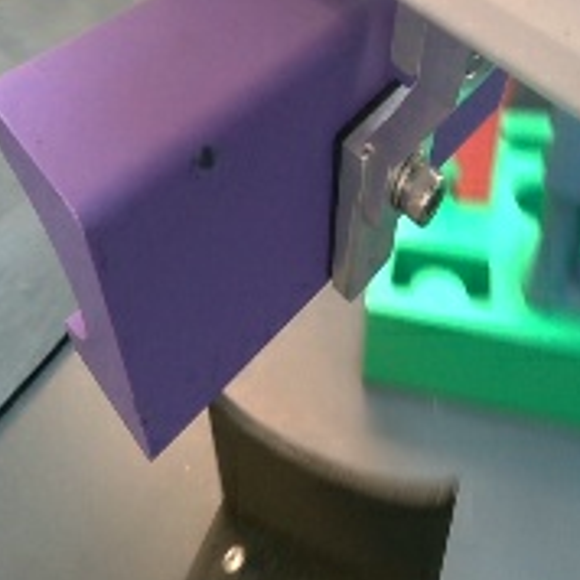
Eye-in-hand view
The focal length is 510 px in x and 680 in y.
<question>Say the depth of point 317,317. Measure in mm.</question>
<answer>~388mm.</answer>
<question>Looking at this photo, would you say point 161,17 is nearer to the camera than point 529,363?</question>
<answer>Yes.</answer>
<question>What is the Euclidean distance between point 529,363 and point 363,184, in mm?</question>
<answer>~220mm.</answer>
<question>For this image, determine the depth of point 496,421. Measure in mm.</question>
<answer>~319mm.</answer>
